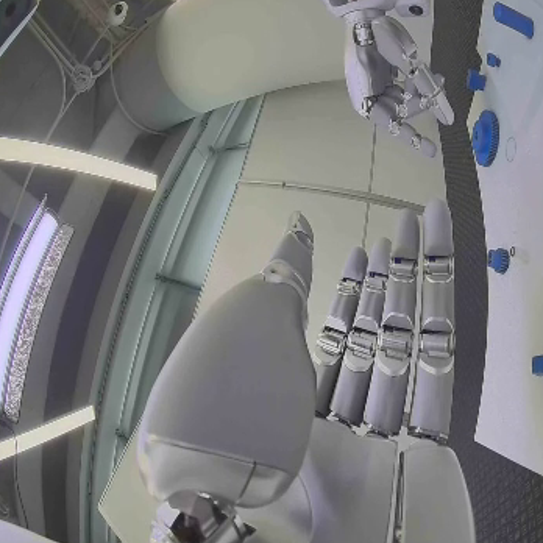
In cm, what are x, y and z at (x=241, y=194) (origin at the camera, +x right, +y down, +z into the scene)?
(-21.3, -42.9, 143.2)

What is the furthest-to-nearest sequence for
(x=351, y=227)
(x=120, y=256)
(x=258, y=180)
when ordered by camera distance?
(x=120, y=256)
(x=258, y=180)
(x=351, y=227)

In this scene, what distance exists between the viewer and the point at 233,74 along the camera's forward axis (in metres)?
1.37

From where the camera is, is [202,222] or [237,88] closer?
[237,88]

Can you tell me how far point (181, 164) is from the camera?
2175 millimetres

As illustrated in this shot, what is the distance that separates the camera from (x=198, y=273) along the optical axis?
204.7 cm

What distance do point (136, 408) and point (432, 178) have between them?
3.24m

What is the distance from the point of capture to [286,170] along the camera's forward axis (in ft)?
4.48

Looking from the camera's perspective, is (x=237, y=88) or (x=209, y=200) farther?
(x=209, y=200)

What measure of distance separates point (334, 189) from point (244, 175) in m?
0.64

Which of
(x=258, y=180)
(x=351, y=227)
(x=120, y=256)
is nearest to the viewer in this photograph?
(x=351, y=227)

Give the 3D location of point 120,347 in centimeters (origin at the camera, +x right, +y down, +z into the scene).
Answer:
(-166.0, 62.3, 193.0)

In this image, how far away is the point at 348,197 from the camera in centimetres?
117.3

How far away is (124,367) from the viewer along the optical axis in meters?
1.97

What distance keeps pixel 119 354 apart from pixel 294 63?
8.894 ft

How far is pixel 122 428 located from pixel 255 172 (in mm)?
2685

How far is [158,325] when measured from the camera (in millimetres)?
2137

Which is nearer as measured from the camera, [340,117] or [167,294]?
[340,117]

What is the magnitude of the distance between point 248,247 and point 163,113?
1.53 metres

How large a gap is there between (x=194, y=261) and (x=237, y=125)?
55.04 inches

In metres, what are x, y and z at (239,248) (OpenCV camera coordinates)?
(-0.201, -0.114, 1.319)

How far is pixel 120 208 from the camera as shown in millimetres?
2104

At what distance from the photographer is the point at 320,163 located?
1.30m
